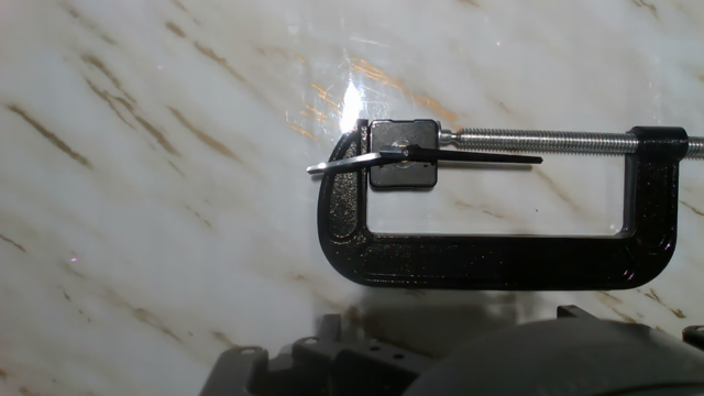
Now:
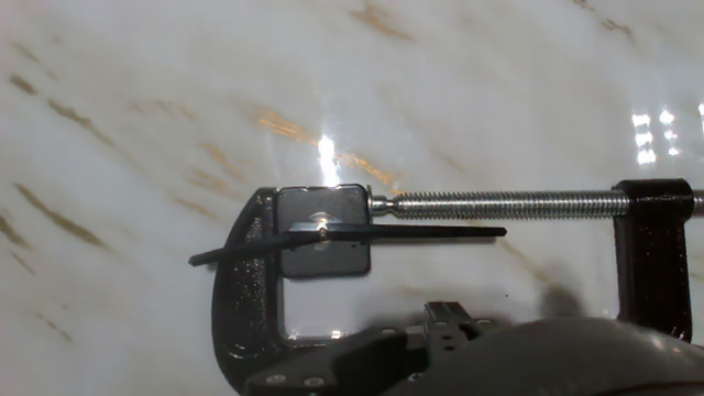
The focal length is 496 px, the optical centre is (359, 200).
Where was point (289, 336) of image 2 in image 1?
[371, 231]
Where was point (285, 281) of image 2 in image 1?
[369, 191]
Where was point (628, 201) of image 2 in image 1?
[637, 142]
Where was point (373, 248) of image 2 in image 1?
[439, 168]
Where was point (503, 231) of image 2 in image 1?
[539, 160]
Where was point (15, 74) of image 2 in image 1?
[170, 20]
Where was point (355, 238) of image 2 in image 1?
[428, 159]
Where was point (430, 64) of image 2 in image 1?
[491, 27]
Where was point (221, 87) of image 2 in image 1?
[327, 38]
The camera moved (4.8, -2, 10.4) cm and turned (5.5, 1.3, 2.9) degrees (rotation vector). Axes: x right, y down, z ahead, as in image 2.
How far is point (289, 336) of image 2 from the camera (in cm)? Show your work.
In image 1: (371, 231)
Lens distortion: small
With the camera's turn undone = (371, 231) rotated by (-5.5, -1.3, -2.9) degrees = (363, 279)
Disparity in x = 363 - 289 = 74 px
Pixels from centre = 363 - 359 = 4 px
Depth = (focal length * move right - pixels from centre * move ahead) / disparity = (496 * 4.8 - 4 * 10.4) / 74 = (2380.8 - 41.6) / 74 = 2339.2 / 74 = 31.6 cm
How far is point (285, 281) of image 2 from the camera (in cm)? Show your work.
In image 1: (369, 191)
Lens distortion: small
With the camera's turn undone = (369, 191) rotated by (-5.5, -1.3, -2.9) degrees = (358, 238)
Disparity in x = 358 - 285 = 73 px
Pixels from centre = 358 - 359 = -1 px
Depth = (focal length * move right - pixels from centre * move ahead) / disparity = (496 * 4.8 - (-1) * 10.4) / 73 = (2380.8 - (-10.4)) / 73 = 2391.2 / 73 = 32.8 cm
